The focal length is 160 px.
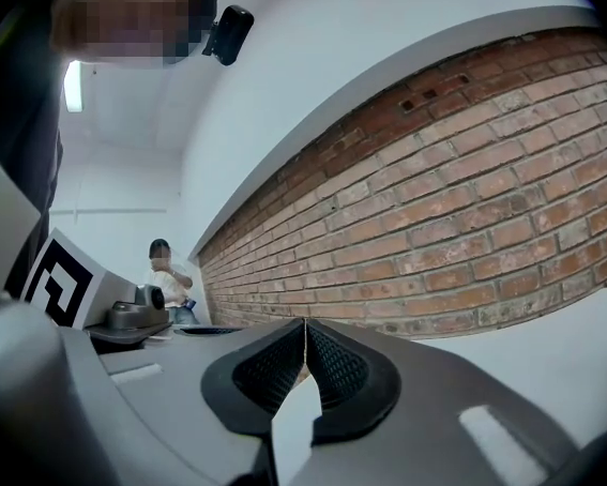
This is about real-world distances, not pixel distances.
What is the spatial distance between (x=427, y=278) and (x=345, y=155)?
0.419 m

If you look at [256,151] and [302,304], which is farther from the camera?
[302,304]

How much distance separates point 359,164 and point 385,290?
36.8 cm

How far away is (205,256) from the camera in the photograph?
1.548 metres

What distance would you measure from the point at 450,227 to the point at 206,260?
6.054ft

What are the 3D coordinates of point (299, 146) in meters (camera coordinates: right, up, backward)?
(-0.016, 0.329, -0.498)

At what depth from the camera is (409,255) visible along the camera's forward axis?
0.360 metres

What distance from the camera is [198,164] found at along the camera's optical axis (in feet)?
3.728

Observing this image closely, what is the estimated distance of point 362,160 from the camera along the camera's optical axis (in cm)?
42.1

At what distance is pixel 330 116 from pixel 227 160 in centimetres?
56.9

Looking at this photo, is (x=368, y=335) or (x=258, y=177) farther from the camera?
(x=258, y=177)

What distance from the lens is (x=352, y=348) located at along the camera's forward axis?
2.87 inches

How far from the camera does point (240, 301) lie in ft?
3.344

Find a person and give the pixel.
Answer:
(167,272)

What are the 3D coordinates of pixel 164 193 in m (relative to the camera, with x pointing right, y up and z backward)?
(-1.820, 0.625, -1.685)

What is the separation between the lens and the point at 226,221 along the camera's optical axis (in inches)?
38.89

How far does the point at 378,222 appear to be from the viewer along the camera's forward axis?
409 millimetres

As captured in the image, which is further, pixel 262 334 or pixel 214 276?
pixel 214 276
